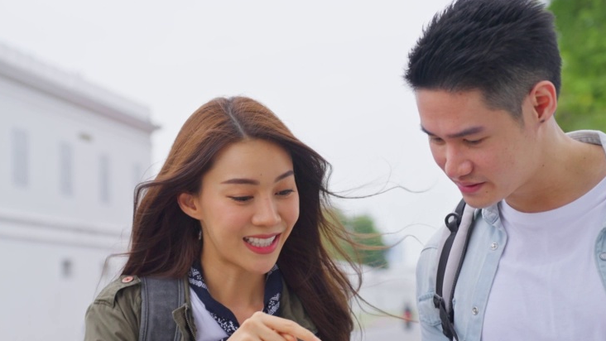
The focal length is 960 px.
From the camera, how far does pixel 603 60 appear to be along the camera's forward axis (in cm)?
1618

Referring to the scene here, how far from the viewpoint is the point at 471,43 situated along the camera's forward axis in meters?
2.31

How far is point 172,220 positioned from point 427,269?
0.73 meters

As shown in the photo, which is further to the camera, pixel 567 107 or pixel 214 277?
pixel 567 107

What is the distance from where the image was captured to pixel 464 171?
229 centimetres

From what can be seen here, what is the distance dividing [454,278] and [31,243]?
24766mm

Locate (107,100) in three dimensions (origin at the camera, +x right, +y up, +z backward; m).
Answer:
(-6.24, 2.23, -30.51)

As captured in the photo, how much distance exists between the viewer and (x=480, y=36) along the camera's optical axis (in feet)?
7.60

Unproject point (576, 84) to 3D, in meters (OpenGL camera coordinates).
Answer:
(4.60, 1.44, -16.64)

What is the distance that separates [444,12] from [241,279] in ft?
2.92

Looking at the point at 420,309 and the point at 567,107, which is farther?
the point at 567,107

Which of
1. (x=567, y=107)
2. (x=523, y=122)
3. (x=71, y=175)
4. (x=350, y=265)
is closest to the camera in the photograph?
(x=523, y=122)

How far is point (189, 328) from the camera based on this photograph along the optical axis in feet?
7.95

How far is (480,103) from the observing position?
229cm

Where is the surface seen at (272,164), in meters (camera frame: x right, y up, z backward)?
(-0.08, 0.02, -2.55)

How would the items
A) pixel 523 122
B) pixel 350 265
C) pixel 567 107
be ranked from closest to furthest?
1. pixel 523 122
2. pixel 350 265
3. pixel 567 107

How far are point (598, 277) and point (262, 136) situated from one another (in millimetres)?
908

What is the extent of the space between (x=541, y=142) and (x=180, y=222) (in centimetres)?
101

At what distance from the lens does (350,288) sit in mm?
2835

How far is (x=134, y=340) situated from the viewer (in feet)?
7.75

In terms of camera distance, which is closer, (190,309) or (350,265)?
(190,309)

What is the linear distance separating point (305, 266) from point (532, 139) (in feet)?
2.52

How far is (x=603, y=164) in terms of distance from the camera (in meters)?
2.44
